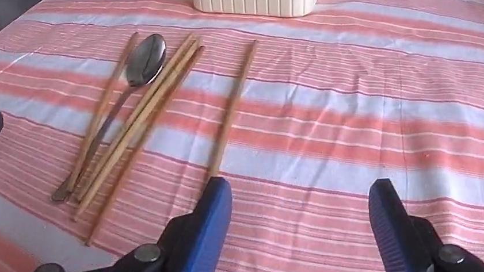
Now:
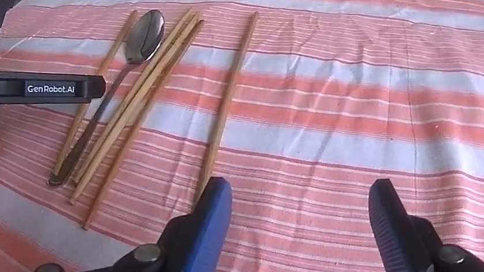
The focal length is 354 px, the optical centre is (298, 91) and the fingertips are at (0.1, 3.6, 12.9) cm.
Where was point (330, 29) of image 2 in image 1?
[327, 59]
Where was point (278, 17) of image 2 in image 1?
[277, 46]
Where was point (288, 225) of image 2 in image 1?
[284, 247]
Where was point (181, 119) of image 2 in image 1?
[182, 143]
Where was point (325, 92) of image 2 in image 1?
[321, 120]
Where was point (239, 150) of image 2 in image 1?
[238, 175]
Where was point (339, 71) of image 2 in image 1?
[334, 100]
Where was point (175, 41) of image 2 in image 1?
[176, 66]
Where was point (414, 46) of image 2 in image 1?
[407, 76]
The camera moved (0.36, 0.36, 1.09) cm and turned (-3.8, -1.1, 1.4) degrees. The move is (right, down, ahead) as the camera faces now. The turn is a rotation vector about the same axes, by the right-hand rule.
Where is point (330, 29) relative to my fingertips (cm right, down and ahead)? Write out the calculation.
Same point in image 1: (327, 59)
Lens distortion: small
Without the rotation = (327, 59) rotated by (3.8, 1.1, -1.4) degrees = (333, 34)
Parallax in y = 34 - 29 = 5 px, too small to triangulate
Depth by eye ≈ 33.5 cm
Right of the camera = (x - centre x) * depth / focal length = (330 - 298) * 33.5 / 354 = 3.0 cm
Down from the camera = (y - centre y) * depth / focal length = (29 - 91) * 33.5 / 354 = -5.9 cm
From the fingertips = (right, down, depth) - fingertips = (3.0, -5.9, 33.5) - (0.1, 3.6, 12.9) = (2.9, -9.5, 20.6) cm
Between the fingers? no
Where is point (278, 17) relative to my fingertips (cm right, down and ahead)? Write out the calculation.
Same point in image 1: (277, 46)
Lens distortion: small
Without the rotation = (277, 46) rotated by (3.8, 1.1, -1.4) degrees = (282, 22)
Parallax in y = 22 - 17 = 5 px, too small to triangulate
Depth by eye ≈ 35.4 cm
Right of the camera = (x - centre x) * depth / focal length = (278 - 298) * 35.4 / 354 = -2.0 cm
Down from the camera = (y - centre y) * depth / focal length = (17 - 91) * 35.4 / 354 = -7.4 cm
From the fingertips = (right, down, depth) - fingertips = (-2.0, -7.4, 35.4) - (0.1, 3.6, 12.9) = (-2.1, -11.0, 22.5) cm
Between the fingers? no
